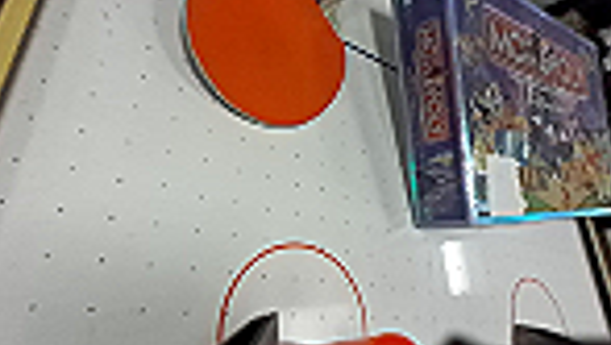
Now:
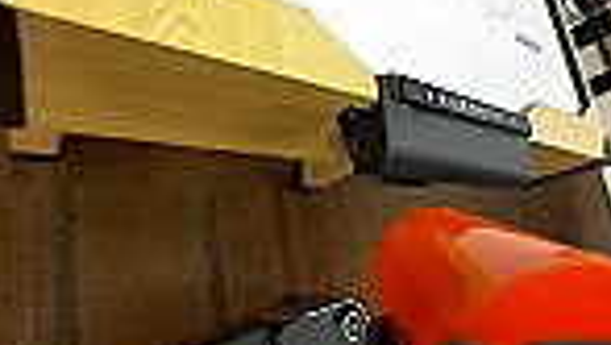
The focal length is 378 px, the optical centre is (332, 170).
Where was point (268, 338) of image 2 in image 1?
out of view
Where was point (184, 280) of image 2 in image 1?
out of view
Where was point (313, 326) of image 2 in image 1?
out of view
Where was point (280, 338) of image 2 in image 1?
out of view
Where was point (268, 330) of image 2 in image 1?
out of view
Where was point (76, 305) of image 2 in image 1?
out of view
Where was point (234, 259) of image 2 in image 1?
out of view
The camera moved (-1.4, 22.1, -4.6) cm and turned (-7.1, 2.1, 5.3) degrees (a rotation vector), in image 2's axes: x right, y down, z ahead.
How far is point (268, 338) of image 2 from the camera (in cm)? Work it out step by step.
Same point in image 1: out of view, so can't triangulate
Depth by eye ≈ 86.6 cm
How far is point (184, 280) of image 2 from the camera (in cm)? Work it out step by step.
Same point in image 1: out of view, so can't triangulate
Depth by eye ≈ 85.8 cm
